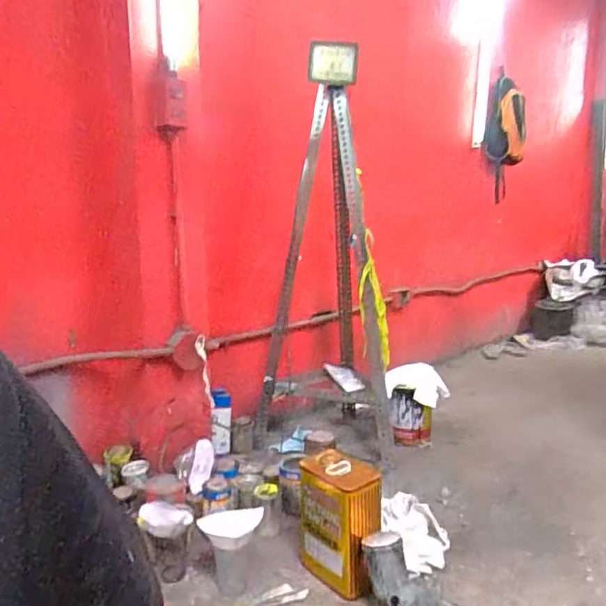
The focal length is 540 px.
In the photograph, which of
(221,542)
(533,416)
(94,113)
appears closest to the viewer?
(221,542)

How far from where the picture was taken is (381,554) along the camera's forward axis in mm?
1021

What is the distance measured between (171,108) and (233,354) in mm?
802

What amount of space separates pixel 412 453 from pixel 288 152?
1074 millimetres

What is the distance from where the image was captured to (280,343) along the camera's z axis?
6.914 feet

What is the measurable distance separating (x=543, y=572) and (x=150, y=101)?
1.373 meters

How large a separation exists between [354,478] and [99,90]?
1.006 metres

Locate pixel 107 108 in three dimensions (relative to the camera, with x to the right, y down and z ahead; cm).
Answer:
(-44.7, -44.5, 123.8)

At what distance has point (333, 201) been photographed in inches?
70.70

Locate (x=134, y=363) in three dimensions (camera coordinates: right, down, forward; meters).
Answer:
(-0.437, 0.158, 1.400)

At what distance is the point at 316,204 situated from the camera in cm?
183.9

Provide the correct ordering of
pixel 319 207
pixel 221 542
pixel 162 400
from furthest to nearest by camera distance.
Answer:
pixel 319 207, pixel 162 400, pixel 221 542

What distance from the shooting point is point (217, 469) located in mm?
1402

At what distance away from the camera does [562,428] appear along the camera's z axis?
6.345 feet

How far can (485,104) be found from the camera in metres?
2.664

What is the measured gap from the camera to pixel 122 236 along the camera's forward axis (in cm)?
140.3

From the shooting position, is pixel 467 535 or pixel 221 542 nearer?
pixel 221 542

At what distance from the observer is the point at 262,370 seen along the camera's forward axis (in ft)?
5.834

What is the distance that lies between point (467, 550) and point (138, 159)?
1225 millimetres

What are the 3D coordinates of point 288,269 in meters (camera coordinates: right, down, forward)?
(-0.056, -0.126, 2.026)

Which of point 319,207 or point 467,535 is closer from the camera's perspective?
point 467,535

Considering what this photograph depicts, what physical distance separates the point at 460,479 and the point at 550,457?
33.0 centimetres

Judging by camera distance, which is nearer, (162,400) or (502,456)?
(162,400)
